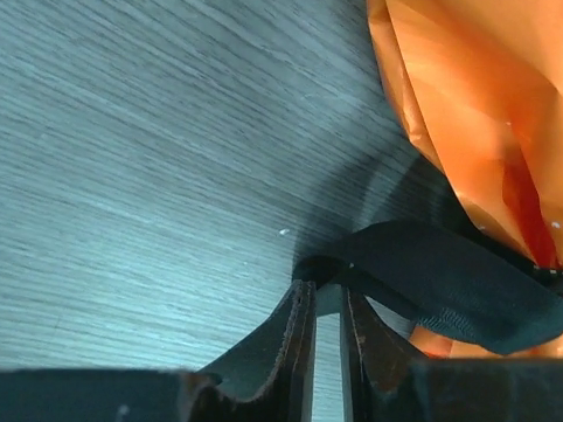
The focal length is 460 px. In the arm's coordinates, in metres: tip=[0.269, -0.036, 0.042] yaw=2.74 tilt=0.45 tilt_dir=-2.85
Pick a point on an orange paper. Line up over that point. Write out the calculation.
Orange paper: at (547, 75)
Where the gripper would land: (307, 257)
Error right in the picture ≈ 0.038 m
Error up in the picture ≈ 0.074 m
Picture right, in the arm's axes = (cos(yaw), sin(yaw)) = (cos(2.74), sin(2.74)) = (-0.920, 0.391)
Picture up, in the arm's axes = (-sin(yaw), cos(yaw)) = (-0.391, -0.920)
Move = error right × picture right + error up × picture up = 0.038 × (-0.920, 0.391) + 0.074 × (-0.391, -0.920) = (-0.064, -0.053) m
Target = tip + move = (0.269, -0.036) + (-0.064, -0.053) = (0.205, -0.089) m
Distance to move = √((-0.064)² + (-0.053)²) = 0.083 m
Lined up before the move (within 0.02 m)? 0.083 ≥ 0.02, so no
